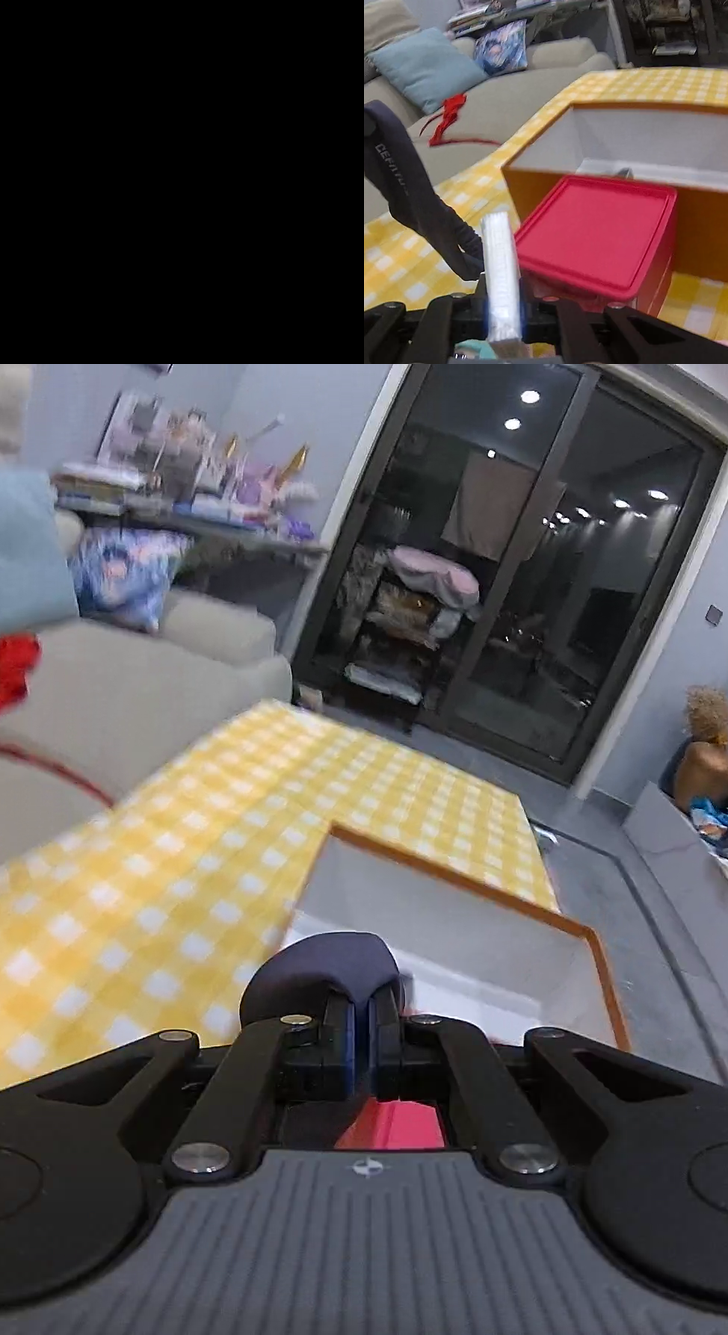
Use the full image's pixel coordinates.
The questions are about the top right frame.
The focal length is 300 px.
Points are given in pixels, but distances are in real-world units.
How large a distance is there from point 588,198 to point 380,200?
0.540 meters

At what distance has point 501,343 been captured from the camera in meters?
0.094

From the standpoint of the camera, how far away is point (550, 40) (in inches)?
94.64

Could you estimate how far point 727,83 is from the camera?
724mm

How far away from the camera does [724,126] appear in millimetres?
372

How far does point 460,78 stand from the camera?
49.44 inches

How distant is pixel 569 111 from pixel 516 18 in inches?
52.78

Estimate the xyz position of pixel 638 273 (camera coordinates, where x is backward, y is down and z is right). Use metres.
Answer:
(-0.182, 0.057, 0.061)

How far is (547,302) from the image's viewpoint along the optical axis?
102mm

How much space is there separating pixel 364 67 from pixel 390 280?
1110 millimetres

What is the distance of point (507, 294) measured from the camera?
10.7 centimetres

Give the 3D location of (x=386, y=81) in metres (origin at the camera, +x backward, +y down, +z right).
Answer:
(-1.134, -0.456, -0.673)

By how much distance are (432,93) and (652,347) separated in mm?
1252

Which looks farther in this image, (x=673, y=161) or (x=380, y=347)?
(x=673, y=161)

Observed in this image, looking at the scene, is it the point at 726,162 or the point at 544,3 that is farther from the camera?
the point at 544,3

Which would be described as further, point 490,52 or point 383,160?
point 490,52

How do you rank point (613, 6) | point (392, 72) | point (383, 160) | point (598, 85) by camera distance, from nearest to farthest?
1. point (383, 160)
2. point (598, 85)
3. point (392, 72)
4. point (613, 6)

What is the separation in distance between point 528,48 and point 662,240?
151.1cm

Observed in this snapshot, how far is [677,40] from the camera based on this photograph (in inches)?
89.00

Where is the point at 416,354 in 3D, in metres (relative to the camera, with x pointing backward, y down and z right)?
(-0.058, 0.041, -0.030)

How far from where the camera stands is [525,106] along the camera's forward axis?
3.008ft

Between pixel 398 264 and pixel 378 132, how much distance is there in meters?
0.310

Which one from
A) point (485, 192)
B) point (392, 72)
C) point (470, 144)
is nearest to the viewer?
point (485, 192)
